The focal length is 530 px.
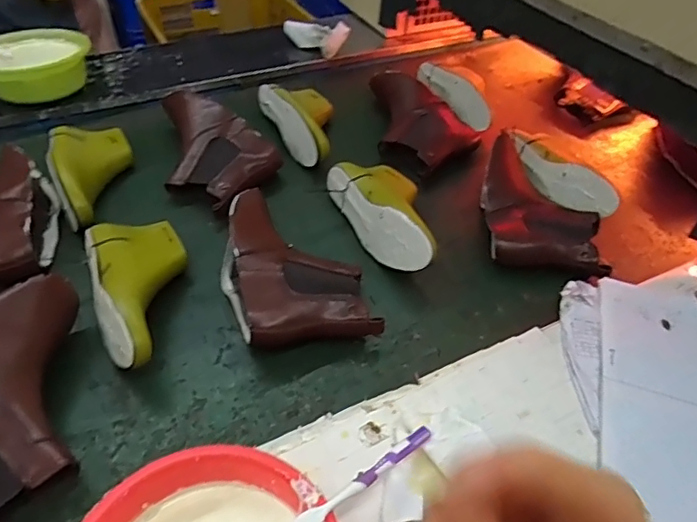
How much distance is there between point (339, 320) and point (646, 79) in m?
0.511

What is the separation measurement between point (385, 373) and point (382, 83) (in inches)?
24.25

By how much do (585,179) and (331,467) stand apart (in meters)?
0.548

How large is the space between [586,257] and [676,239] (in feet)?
0.661

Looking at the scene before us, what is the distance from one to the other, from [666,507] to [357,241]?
464 millimetres

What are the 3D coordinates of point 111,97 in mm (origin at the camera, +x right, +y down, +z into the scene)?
(-439, -303, 999)

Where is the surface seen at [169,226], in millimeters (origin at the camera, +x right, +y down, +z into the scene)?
(-238, -45, 714)

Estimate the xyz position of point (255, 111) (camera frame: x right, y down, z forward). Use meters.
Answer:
(-0.168, -0.272, 0.972)

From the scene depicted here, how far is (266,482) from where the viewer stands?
422 mm

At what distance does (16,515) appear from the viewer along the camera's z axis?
46.5 cm

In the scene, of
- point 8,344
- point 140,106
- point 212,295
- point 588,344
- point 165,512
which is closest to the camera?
point 165,512

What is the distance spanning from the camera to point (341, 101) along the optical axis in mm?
1137

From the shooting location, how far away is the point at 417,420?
517 millimetres

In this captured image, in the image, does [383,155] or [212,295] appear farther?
[383,155]

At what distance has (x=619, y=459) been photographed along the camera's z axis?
1.679 ft

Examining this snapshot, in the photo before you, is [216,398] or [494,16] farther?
[494,16]

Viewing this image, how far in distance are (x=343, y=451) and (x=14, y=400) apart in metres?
0.322

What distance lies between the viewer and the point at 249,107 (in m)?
0.973

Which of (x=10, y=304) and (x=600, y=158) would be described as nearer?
(x=10, y=304)

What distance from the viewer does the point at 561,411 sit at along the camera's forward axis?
1.781ft

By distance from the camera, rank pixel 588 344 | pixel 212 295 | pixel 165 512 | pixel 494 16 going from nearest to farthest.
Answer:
pixel 165 512
pixel 588 344
pixel 212 295
pixel 494 16

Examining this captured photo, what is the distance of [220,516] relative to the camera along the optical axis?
42.0cm

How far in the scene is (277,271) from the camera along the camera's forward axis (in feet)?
2.007
